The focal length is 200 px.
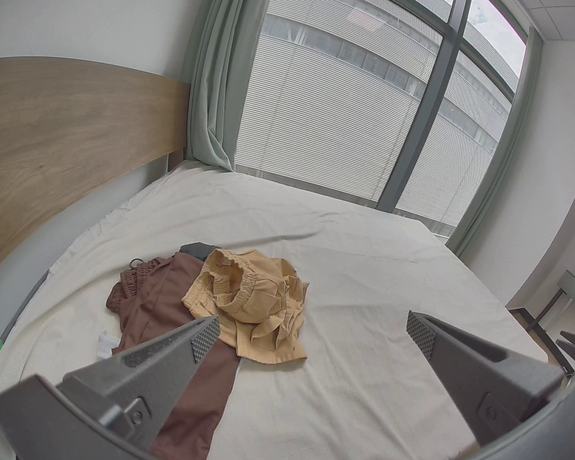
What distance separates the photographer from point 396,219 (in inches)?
57.32

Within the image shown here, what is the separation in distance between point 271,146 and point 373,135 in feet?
2.540

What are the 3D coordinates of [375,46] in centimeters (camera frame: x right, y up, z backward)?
(58.7, 128.4, -99.8)

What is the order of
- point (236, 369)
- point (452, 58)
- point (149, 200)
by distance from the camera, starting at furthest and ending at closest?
point (452, 58), point (149, 200), point (236, 369)

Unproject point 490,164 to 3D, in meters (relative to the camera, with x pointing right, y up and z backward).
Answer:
(1.924, 0.602, -1.285)

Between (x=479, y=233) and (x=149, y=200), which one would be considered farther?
(x=479, y=233)

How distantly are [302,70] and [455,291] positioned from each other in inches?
61.39

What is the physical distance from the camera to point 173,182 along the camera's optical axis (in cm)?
90.6

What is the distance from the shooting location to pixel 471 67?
963mm

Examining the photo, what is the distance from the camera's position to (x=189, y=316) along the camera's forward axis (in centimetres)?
36.4

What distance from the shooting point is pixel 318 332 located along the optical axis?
1.556ft

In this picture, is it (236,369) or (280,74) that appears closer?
(236,369)

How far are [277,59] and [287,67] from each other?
0.087 m

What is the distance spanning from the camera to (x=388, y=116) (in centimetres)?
127.2

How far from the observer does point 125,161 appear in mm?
652

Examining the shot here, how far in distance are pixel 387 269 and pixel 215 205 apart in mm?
786

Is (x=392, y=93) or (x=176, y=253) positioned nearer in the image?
(x=176, y=253)

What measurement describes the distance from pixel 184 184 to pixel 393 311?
1.030 m

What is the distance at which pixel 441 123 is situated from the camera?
121.6 centimetres

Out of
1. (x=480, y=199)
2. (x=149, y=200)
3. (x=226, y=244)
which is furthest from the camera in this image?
(x=480, y=199)

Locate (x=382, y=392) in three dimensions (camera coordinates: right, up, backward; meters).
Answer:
(0.205, -0.375, -0.356)

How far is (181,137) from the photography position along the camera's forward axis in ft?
3.565

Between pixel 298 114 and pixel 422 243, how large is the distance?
1.207 m
